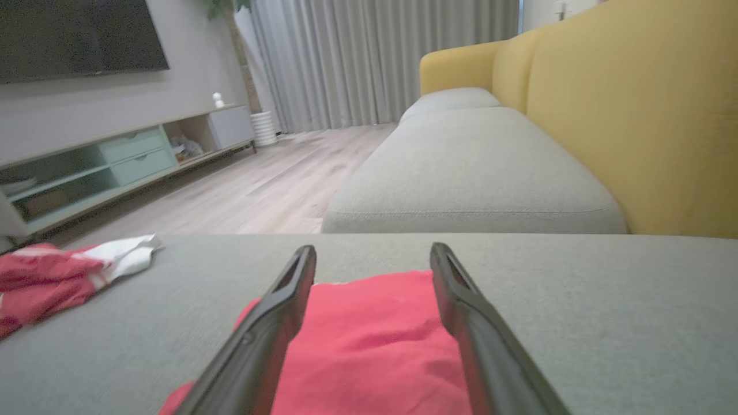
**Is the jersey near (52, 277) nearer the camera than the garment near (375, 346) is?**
no

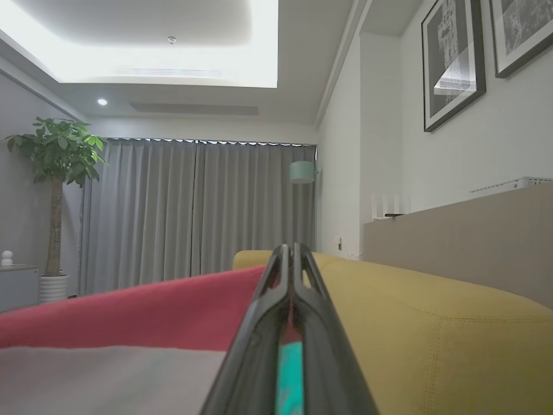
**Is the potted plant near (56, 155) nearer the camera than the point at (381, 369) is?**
no

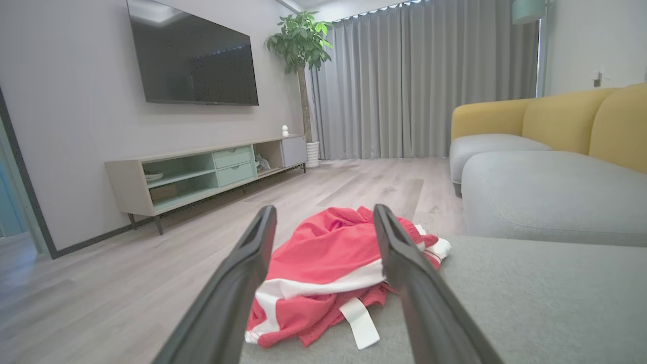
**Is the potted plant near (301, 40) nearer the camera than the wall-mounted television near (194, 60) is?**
no

